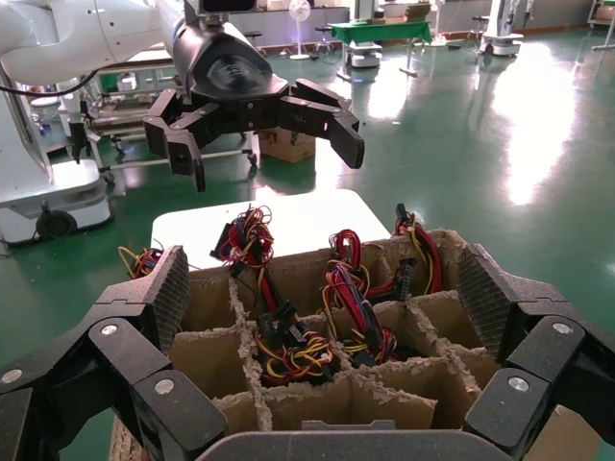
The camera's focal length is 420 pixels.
What depth does the camera see the point at (289, 141) at? (Unit: meters)
It's about 3.11 m away.

What's the distance between the point at (289, 141) and the point at (213, 156)? (Unit: meters)
Roughly 0.57 m in a straight line.

the point at (271, 238) or the point at (36, 179) nearer to camera
The point at (271, 238) sits closer.

From where the camera sits, does the point at (411, 157) lie nearer than the point at (587, 194)? (Y/N)
N

